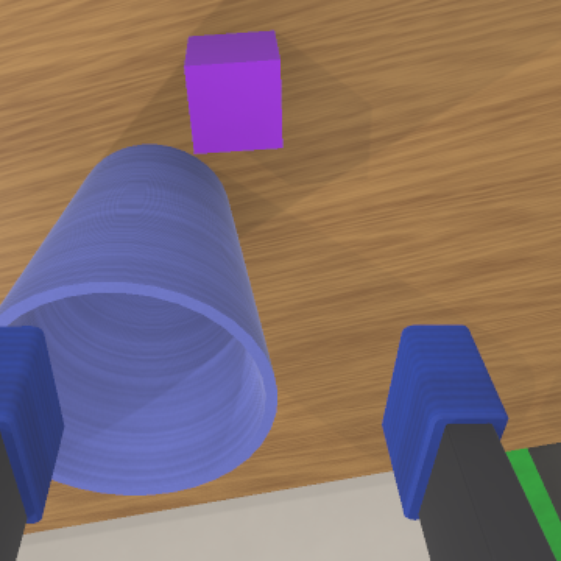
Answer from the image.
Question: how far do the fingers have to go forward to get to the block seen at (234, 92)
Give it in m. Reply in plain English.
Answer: 0.103 m more.

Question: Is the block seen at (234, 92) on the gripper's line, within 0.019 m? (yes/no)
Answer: yes

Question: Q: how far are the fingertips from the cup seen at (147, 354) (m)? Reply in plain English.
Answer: approx 0.118 m

